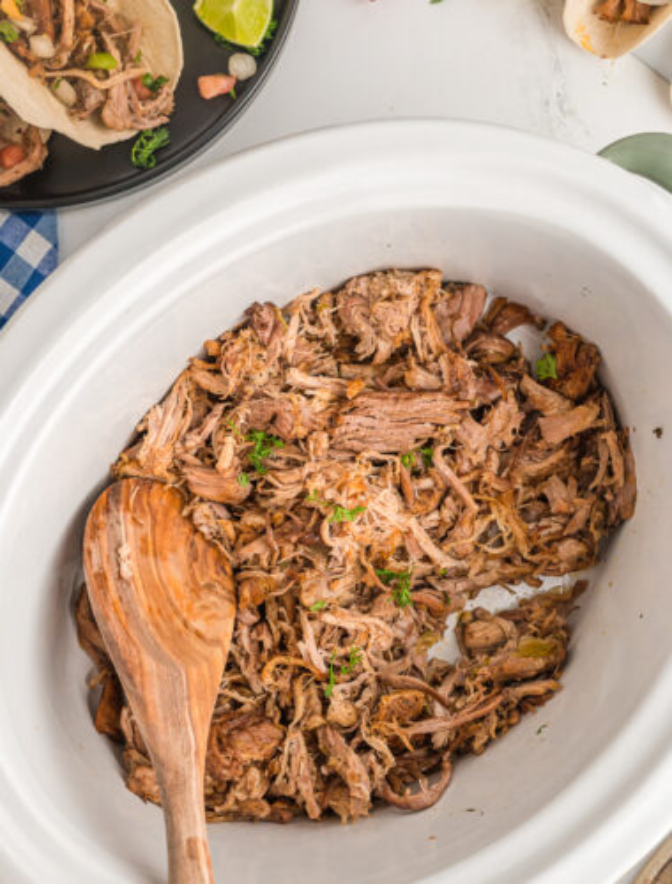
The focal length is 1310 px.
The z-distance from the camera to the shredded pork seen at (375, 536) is 47.2 cm.
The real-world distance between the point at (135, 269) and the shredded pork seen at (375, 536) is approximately 13.2 cm.
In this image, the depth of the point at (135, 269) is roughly 41.2 cm.
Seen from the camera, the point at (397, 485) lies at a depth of 47.7 cm.
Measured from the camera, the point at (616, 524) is 48.1 cm away.
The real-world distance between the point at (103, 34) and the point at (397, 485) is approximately 19.3 cm.
